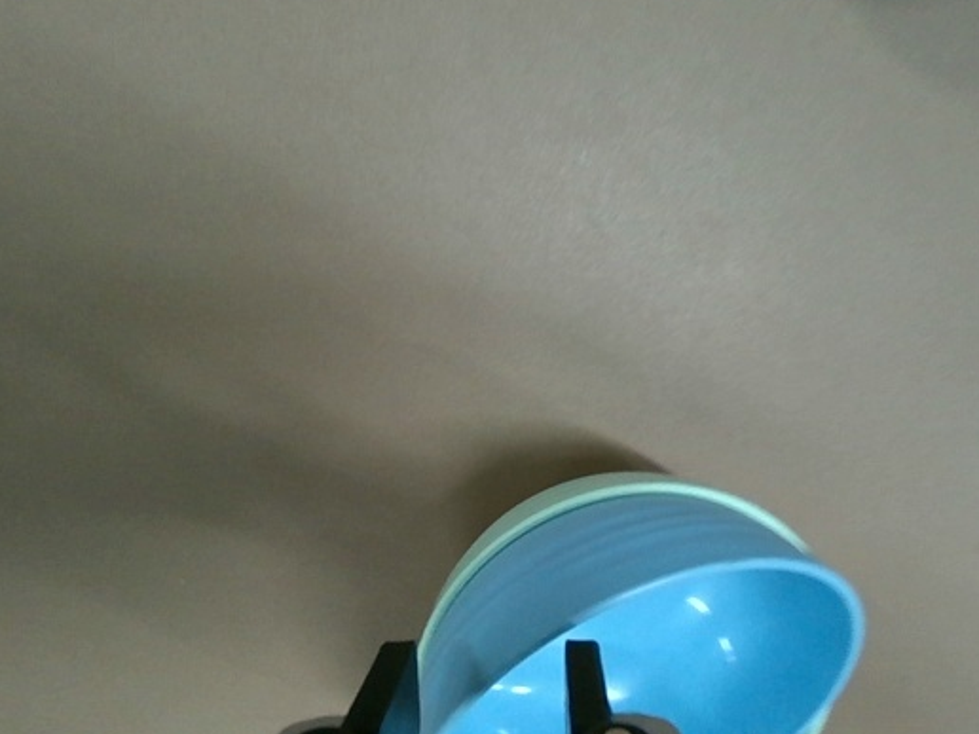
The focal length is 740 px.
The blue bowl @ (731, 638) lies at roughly 0.243 metres from the camera.
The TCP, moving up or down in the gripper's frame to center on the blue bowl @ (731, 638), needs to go 0.022 metres down.
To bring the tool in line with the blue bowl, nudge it right.
